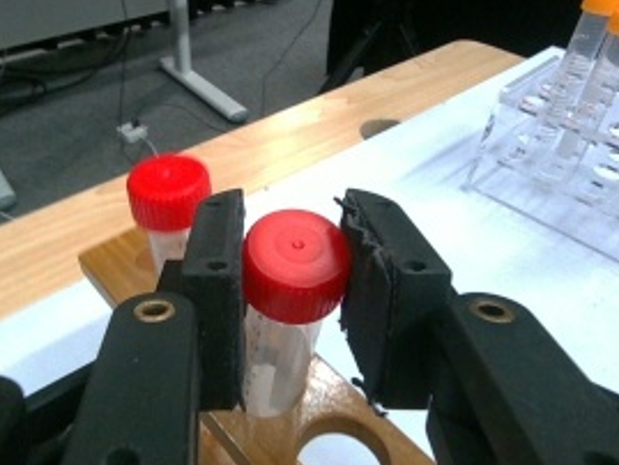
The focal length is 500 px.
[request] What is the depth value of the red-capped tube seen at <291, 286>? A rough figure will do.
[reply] Approx. 3in
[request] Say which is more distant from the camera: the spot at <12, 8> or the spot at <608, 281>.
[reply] The spot at <12, 8>
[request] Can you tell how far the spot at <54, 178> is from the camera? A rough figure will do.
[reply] Approx. 51in
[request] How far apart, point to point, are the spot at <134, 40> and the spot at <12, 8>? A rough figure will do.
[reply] Approx. 29in
